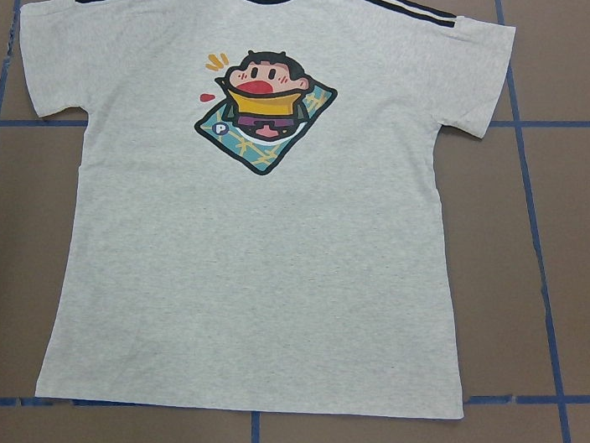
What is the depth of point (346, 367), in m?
0.770
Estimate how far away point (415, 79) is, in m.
0.924
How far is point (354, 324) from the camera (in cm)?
78.9
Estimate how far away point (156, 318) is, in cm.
79.0
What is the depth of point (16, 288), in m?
0.802
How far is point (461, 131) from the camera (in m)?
0.894
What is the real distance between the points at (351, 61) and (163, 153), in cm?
33.1
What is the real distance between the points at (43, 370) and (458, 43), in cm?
78.5
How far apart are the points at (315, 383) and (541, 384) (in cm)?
29.6
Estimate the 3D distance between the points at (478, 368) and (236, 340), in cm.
32.4
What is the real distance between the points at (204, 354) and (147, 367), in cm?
7.4
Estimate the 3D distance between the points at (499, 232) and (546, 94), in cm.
25.3
